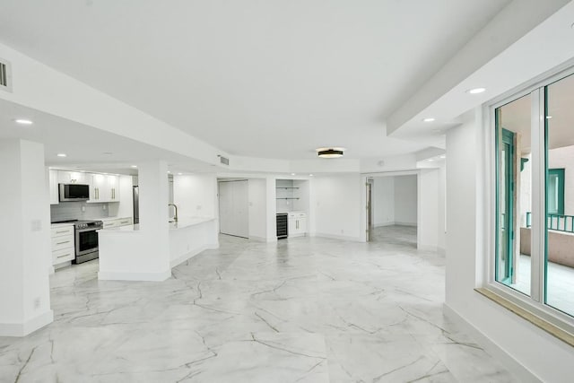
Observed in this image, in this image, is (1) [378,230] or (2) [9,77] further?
(1) [378,230]

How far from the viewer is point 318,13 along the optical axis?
1.53 m

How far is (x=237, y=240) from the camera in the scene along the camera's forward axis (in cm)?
902

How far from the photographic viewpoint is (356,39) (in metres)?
1.80

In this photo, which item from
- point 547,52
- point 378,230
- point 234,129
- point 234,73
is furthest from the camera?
point 378,230

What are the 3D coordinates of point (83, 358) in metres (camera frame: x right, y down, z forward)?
(-1.89, 1.55, 2.64)

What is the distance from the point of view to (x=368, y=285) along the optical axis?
15.2 ft

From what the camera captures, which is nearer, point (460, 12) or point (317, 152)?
point (460, 12)

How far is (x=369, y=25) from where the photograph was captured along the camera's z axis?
1647 mm

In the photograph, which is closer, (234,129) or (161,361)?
(161,361)

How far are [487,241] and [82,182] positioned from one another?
785 cm

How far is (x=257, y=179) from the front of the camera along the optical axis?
9.03 metres

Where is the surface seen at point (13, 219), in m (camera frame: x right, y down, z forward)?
(-3.01, 0.31, 3.12)

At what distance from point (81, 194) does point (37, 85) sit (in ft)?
17.8

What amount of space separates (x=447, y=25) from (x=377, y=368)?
2632 millimetres

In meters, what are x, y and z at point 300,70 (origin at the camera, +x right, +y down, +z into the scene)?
(0.11, -0.96, 2.25)

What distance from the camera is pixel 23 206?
313 cm

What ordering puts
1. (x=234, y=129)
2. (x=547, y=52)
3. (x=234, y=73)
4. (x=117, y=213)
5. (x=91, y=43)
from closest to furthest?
(x=547, y=52) < (x=91, y=43) < (x=234, y=73) < (x=234, y=129) < (x=117, y=213)

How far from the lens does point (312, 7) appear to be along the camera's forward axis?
147 centimetres

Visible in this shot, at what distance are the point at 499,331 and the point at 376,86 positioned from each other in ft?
8.08

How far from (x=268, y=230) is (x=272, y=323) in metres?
5.48

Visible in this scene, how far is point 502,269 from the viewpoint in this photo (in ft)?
9.29

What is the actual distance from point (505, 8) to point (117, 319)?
4.48 metres
